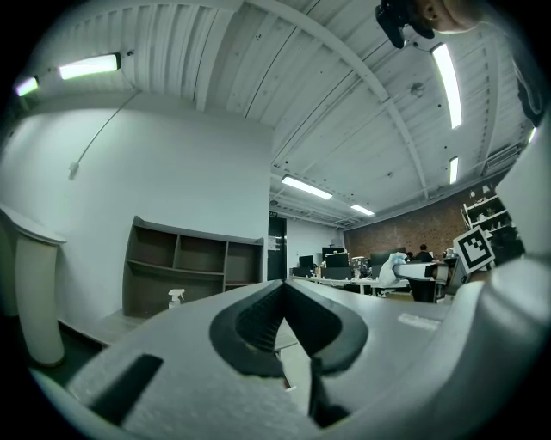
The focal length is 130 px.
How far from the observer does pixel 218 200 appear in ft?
3.112

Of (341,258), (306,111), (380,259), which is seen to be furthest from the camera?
(341,258)

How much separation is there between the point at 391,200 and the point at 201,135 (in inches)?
193.78

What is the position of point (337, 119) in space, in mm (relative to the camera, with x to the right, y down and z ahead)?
(792, -1337, 1366)

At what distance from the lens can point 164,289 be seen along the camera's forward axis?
60.1 centimetres

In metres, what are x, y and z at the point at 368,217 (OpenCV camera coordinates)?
(3.562, -0.085, 4.426)

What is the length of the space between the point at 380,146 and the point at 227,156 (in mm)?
2348

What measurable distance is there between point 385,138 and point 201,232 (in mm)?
2706

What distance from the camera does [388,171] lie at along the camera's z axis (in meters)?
2.172

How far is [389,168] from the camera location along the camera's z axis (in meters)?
2.078

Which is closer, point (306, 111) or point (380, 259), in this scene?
point (306, 111)

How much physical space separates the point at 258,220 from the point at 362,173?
2.491m

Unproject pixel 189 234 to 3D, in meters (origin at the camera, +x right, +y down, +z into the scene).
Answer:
(-0.518, 0.085, 0.688)

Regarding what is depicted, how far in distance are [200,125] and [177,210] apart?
927 mm

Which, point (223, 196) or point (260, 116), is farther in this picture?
point (260, 116)

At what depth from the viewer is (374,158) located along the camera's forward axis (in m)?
1.919

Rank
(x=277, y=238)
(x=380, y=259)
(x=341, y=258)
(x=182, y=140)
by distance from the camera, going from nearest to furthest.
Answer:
(x=182, y=140)
(x=380, y=259)
(x=341, y=258)
(x=277, y=238)

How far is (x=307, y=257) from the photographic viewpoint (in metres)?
3.327

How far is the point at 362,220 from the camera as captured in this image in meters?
4.618

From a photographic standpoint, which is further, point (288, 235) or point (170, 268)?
point (288, 235)

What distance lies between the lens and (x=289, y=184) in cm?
211.3

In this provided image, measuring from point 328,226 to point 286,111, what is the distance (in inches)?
180.78

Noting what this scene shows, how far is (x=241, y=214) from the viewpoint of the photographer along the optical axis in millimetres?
1015
